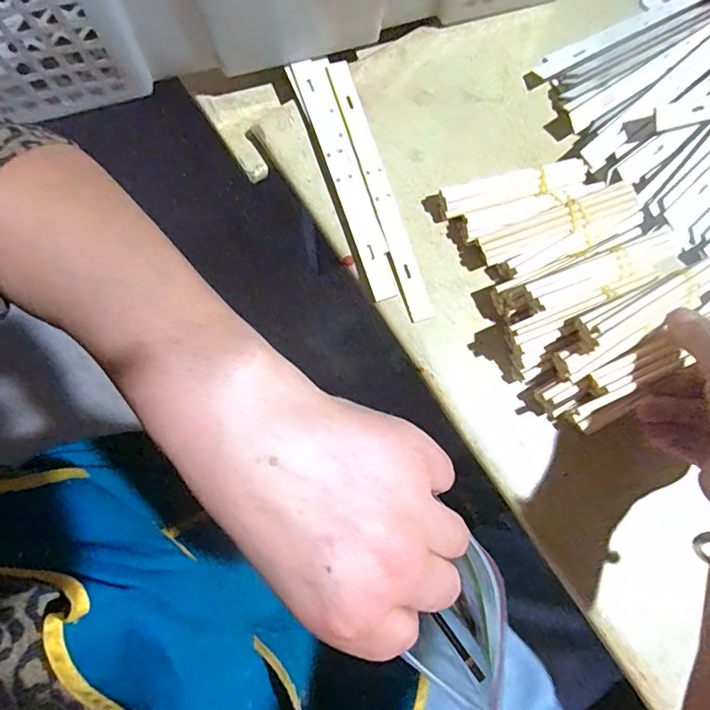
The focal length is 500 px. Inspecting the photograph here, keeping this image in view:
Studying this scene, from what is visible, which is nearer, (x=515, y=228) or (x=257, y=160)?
(x=515, y=228)

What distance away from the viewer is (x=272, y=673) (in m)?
0.34

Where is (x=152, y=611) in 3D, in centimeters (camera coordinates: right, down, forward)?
(-11.2, 14.1, 27.8)

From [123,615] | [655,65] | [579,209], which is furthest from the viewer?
[655,65]

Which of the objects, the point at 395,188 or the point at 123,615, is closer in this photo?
the point at 123,615

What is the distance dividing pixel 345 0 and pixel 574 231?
0.689 feet

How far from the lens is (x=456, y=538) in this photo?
22.8cm

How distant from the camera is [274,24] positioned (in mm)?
325

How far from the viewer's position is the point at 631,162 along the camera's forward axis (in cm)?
35.1

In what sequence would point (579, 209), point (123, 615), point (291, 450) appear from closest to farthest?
point (291, 450) < point (123, 615) < point (579, 209)

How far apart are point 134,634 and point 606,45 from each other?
0.49 m

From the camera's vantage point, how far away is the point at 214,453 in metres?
0.19

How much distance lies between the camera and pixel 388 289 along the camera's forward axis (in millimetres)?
341

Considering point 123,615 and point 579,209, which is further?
point 579,209

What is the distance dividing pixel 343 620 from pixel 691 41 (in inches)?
17.62

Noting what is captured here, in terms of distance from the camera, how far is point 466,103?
0.38 metres

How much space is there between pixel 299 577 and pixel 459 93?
35.0 cm

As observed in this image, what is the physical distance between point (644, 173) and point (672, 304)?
0.352ft

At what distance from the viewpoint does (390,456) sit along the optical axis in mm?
207

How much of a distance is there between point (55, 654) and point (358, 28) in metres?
0.41

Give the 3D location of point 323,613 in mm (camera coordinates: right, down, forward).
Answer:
(-12, 98, 192)

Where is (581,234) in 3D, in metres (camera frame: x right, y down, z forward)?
(0.152, -0.080, 0.337)

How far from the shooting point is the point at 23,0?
251mm
